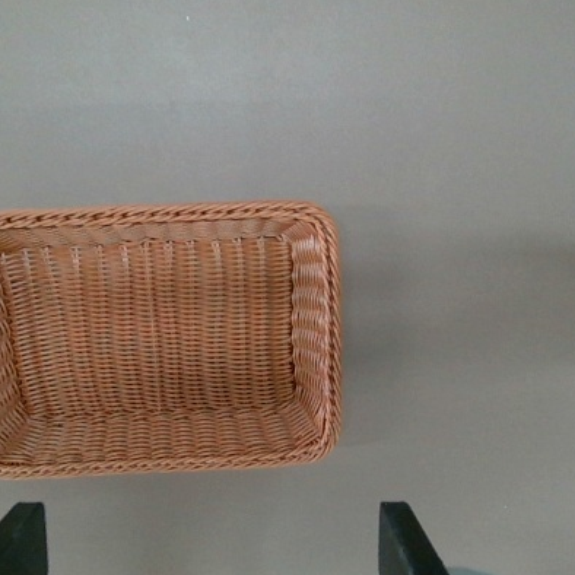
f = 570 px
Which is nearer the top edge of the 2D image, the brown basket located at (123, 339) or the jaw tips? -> The brown basket located at (123, 339).
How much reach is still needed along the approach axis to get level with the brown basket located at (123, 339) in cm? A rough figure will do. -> 39 cm.
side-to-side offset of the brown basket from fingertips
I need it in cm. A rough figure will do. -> Left 11 cm.
